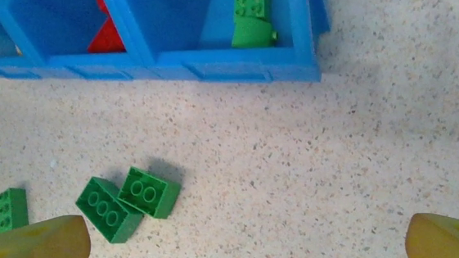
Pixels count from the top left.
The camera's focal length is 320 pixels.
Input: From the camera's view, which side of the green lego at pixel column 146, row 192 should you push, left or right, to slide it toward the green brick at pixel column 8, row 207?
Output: Right
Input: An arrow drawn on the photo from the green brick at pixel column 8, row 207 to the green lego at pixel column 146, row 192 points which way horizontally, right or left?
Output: Right
